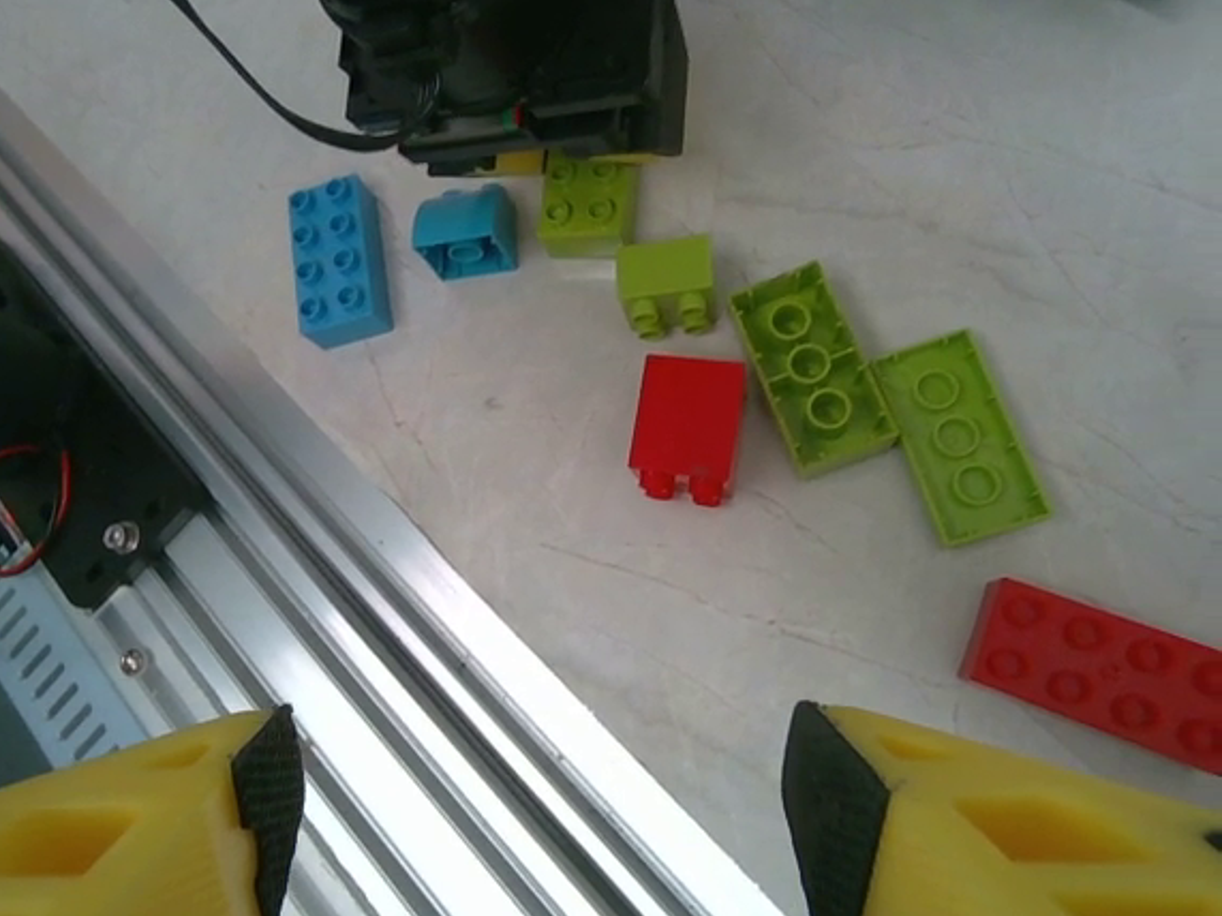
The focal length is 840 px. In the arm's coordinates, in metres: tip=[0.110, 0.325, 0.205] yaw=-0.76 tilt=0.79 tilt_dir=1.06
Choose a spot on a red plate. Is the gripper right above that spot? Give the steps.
Red plate: pixel (1094, 658)
Going straight down, the gripper lands at: (684, 714)
Gap right in the image ≈ 0.115 m
Gap up in the image ≈ 0.014 m
Image right, in the arm's axes = (cos(yaw), sin(yaw)) = (cos(-0.76), sin(-0.76)) = (0.725, -0.689)
Image up, in the arm's axes = (-sin(yaw), cos(yaw)) = (0.689, 0.725)
Move = gap right * image right + gap up * image up = 0.115 * (0.725, -0.689) + 0.014 * (0.689, 0.725) = (0.093, -0.069) m
Target = tip + move = (0.110, 0.325) + (0.093, -0.069) = (0.203, 0.256) m
Length of the move = sqrt(0.093^2 + (-0.069)^2) = 0.116 m
Lined up (within 0.02 m)? 0.116 >= 0.02, so no
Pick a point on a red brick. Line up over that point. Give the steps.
Red brick: pixel (688, 424)
Going straight down, the gripper lands at: (684, 714)
Gap right in the image ≈ 0.009 m
Gap up in the image ≈ 0.086 m
Image right, in the arm's axes = (cos(yaw), sin(yaw)) = (cos(-0.76), sin(-0.76)) = (0.725, -0.689)
Image up, in the arm's axes = (-sin(yaw), cos(yaw)) = (0.689, 0.725)
Move = gap right * image right + gap up * image up = 0.009 * (0.725, -0.689) + 0.086 * (0.689, 0.725) = (0.066, 0.056) m
Target = tip + move = (0.110, 0.325) + (0.066, 0.056) = (0.176, 0.381) m
Length of the move = sqrt(0.066^2 + 0.056^2) = 0.087 m
Lined up to begin with (within 0.02 m)? 0.087 >= 0.02, so no
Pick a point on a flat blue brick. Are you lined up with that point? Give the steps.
Flat blue brick: pixel (339, 257)
Going straight down, the gripper lands at: (684, 714)
Gap right in the image ≈ -0.120 m
Gap up in the image ≈ 0.169 m
Image right, in the arm's axes = (cos(yaw), sin(yaw)) = (cos(-0.76), sin(-0.76)) = (0.725, -0.689)
Image up, in the arm's axes = (-sin(yaw), cos(yaw)) = (0.689, 0.725)
Move = gap right * image right + gap up * image up = -0.120 * (0.725, -0.689) + 0.169 * (0.689, 0.725) = (0.029, 0.205) m
Target = tip + move = (0.110, 0.325) + (0.029, 0.205) = (0.139, 0.530) m
Length of the move = sqrt(0.029^2 + 0.205^2) = 0.207 m
Lined up (within 0.02 m)? 0.207 >= 0.02, so no
